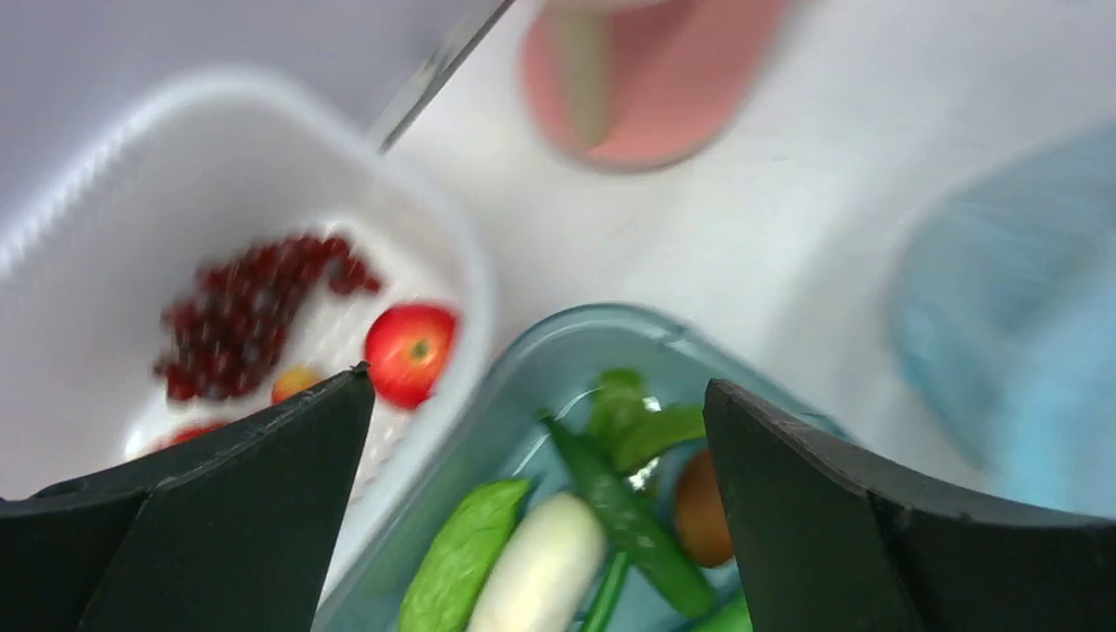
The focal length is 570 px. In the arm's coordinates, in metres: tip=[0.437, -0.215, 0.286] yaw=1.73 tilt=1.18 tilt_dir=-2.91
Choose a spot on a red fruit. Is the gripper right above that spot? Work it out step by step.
Red fruit: at (408, 342)
Going straight down, the gripper lands at: (608, 449)
Offset right in the image ~ -0.123 m
Offset up in the image ~ 0.064 m
Image right, in the arm's axes = (cos(yaw), sin(yaw)) = (cos(1.73), sin(1.73)) = (-0.159, 0.987)
Image up, in the arm's axes = (-sin(yaw), cos(yaw)) = (-0.987, -0.159)
Move = offset right * image right + offset up * image up = -0.123 * (-0.159, 0.987) + 0.064 * (-0.987, -0.159) = (-0.044, -0.132) m
Goal = tip + move = (0.437, -0.215) + (-0.044, -0.132) = (0.393, -0.347) m
Distance to move = sqrt((-0.044)**2 + (-0.132)**2) = 0.139 m
Lined up (within 0.02 m)? 0.139 >= 0.02, so no
